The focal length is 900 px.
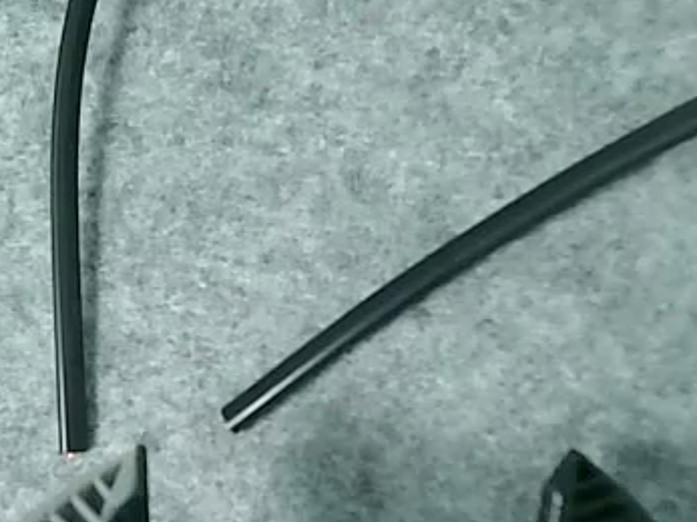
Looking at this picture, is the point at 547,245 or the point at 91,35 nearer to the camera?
the point at 547,245

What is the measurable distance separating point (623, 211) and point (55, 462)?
0.102m

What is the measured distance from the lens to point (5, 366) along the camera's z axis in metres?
0.159

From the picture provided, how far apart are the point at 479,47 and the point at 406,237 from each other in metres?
0.032

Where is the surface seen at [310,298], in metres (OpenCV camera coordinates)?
(-0.006, 0.006, 0.148)

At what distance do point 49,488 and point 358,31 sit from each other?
0.311ft

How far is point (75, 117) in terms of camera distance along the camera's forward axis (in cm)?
15.7

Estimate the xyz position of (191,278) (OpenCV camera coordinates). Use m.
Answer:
(-0.027, 0.003, 0.154)

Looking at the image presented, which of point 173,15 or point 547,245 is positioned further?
point 173,15

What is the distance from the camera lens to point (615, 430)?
134 mm

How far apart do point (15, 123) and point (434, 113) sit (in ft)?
0.258

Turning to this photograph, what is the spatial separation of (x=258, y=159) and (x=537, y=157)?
0.045 meters

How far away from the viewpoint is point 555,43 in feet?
0.482

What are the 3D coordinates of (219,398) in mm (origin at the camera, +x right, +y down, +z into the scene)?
(-21, 23, 149)

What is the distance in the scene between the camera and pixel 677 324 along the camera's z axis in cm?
13.5

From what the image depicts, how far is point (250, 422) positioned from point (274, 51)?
63 millimetres

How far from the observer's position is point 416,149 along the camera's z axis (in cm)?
14.9

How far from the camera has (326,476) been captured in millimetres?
142

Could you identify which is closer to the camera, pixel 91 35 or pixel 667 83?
pixel 667 83

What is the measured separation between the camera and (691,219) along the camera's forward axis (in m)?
0.137

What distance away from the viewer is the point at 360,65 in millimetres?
154
